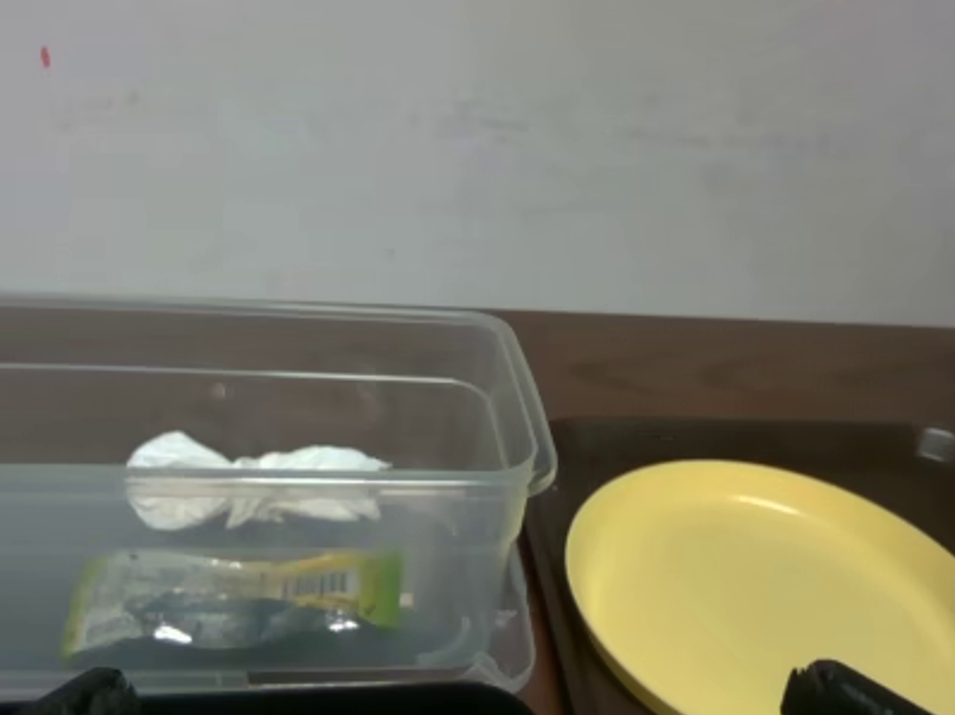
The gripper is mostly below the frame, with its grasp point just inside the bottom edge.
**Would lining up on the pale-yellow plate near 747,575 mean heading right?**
yes

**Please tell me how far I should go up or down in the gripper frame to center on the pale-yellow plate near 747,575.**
14.6cm down

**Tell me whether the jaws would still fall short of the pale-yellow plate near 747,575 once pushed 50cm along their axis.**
no

